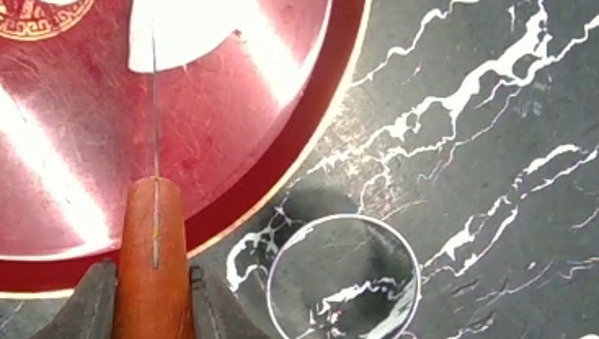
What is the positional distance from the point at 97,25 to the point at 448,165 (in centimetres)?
18.0

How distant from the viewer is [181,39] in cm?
32.1

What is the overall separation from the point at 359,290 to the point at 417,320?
0.112 feet

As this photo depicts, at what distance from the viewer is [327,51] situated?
13.08 inches

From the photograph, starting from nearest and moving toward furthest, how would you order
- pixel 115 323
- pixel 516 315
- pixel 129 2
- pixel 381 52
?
pixel 115 323
pixel 129 2
pixel 381 52
pixel 516 315

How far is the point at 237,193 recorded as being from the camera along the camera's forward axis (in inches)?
13.11

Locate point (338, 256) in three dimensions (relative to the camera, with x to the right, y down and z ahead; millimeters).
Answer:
(18, 43, 359)

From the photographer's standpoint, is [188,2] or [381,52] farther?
[381,52]

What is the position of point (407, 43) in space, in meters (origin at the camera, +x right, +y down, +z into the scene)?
(0.048, -0.059, 0.347)

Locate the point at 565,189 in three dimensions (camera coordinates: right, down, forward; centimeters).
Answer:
(12.7, 1.0, 37.6)

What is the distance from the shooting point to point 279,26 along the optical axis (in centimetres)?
33.0

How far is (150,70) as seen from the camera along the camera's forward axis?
0.320 meters

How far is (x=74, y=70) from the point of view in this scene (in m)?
0.312

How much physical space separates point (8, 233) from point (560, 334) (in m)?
0.284

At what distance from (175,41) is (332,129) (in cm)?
8.6

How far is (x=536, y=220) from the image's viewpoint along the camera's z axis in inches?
14.81

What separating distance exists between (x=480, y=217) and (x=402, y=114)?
0.066 m

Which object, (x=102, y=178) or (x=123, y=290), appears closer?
(x=123, y=290)

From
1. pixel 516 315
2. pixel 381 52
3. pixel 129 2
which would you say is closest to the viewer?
pixel 129 2

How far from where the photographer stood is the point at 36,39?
0.306m

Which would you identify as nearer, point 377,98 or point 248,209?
point 248,209

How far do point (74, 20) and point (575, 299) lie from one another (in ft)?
0.934

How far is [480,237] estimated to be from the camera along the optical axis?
0.372 metres
